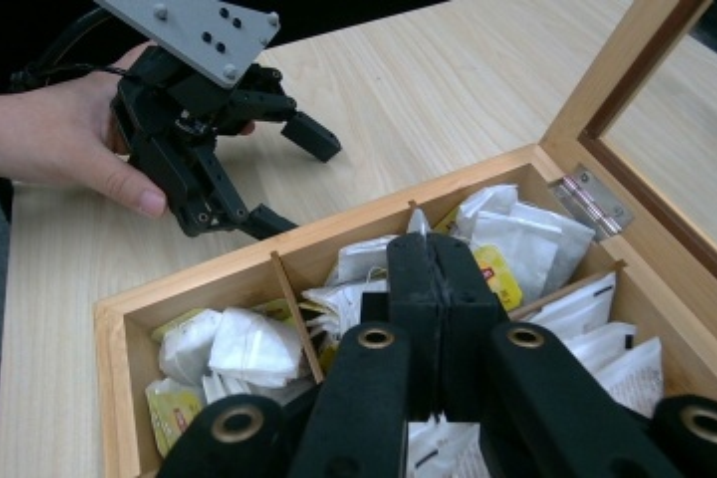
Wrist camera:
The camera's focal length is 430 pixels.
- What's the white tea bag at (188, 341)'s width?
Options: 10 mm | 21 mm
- 21 mm
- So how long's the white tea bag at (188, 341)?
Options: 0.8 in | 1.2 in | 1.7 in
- 1.2 in
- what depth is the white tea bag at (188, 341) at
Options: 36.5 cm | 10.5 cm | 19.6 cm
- 19.6 cm
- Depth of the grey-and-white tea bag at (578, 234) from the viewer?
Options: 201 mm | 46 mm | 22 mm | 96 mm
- 201 mm
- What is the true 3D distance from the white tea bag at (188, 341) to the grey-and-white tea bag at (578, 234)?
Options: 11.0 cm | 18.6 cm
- 18.6 cm
